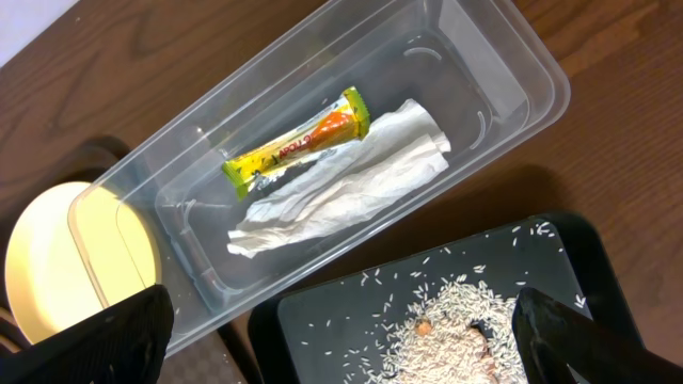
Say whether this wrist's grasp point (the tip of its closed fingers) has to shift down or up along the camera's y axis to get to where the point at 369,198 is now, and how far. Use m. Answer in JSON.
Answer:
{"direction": "up", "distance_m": 0.028}

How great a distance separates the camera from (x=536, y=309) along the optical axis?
0.278ft

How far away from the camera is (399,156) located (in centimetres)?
27.0

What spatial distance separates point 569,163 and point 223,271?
316 mm

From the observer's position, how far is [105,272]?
0.248 meters

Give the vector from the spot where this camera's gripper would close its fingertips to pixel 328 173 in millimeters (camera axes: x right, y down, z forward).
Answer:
(-9, -49, 201)

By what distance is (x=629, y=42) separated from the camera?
0.873 ft

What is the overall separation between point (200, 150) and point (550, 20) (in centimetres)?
32.0

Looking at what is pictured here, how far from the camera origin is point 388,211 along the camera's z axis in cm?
28.4

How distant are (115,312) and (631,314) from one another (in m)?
0.315

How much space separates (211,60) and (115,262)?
20.8cm

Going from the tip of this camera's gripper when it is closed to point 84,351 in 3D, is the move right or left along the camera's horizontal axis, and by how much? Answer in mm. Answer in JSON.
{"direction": "left", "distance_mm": 48}

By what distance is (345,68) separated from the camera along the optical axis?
30.7cm

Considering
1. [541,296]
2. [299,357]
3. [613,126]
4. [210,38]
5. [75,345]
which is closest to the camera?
[75,345]

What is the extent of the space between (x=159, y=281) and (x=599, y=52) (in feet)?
1.394

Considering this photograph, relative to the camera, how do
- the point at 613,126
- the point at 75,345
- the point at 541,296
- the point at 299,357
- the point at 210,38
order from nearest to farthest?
the point at 75,345 → the point at 541,296 → the point at 613,126 → the point at 299,357 → the point at 210,38

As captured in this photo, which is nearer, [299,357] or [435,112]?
[435,112]

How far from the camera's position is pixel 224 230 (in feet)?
1.087

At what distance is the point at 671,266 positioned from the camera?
25.7 cm

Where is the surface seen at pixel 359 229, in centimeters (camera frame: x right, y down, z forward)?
(1.7, 3.3, 28.9)

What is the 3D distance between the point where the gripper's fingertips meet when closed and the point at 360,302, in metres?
0.220

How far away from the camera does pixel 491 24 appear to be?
20.4 cm

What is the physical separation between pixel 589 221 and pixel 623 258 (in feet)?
0.121

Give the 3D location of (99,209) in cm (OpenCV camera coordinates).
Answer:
(-18.1, 1.5, 26.1)

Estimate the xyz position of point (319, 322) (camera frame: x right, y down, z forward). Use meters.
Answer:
(-0.017, 0.120, 0.313)

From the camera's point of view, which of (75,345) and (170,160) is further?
(170,160)
